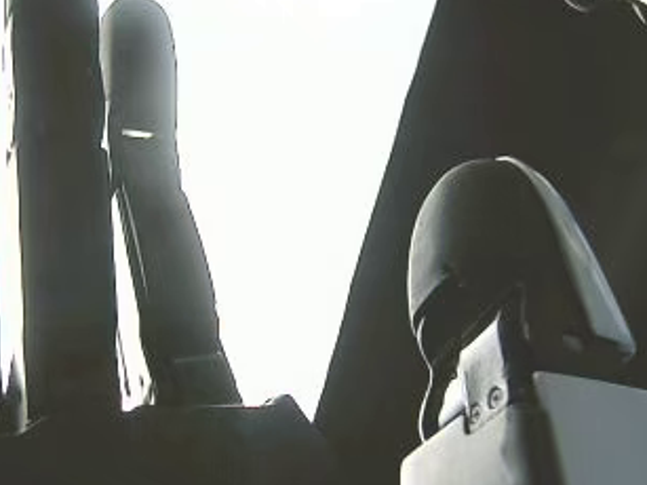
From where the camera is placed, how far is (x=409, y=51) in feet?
2.01

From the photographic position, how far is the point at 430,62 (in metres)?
0.63

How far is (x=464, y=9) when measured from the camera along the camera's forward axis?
0.62 metres

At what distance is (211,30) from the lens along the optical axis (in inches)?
19.32
